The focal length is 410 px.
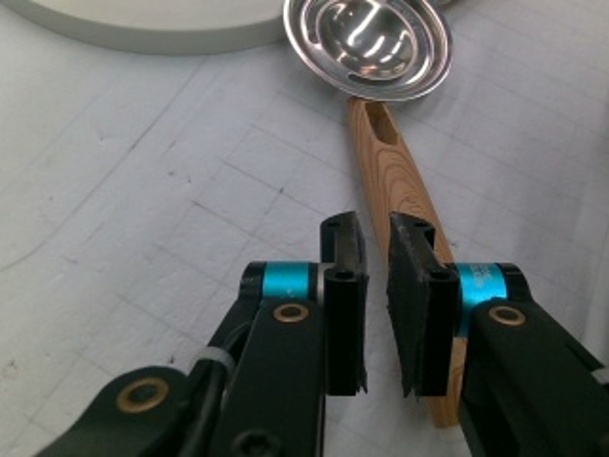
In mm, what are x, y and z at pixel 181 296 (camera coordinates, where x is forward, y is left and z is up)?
(137, 39, -22)

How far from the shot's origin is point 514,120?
0.173 meters

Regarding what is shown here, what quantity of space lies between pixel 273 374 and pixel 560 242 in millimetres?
142

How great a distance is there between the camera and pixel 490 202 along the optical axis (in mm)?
157

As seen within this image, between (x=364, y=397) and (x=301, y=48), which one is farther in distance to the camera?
(x=301, y=48)

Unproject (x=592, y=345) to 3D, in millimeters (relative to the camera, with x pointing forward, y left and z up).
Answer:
(138, -101, -41)

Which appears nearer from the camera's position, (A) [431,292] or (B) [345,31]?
(A) [431,292]

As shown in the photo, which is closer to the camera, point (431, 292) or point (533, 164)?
point (431, 292)

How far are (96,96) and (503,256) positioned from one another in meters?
0.166

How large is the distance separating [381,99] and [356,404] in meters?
0.111

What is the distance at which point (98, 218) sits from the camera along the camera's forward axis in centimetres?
14.5

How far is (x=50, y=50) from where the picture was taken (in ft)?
0.560

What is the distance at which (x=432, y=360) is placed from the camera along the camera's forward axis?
0.231 feet

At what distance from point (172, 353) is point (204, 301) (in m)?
0.018

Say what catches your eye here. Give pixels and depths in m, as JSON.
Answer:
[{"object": "steel spoon", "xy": [368, 42], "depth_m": 0.173}]

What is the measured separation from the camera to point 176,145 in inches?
6.21

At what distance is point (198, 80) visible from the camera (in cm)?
17.0

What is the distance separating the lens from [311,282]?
7.6cm
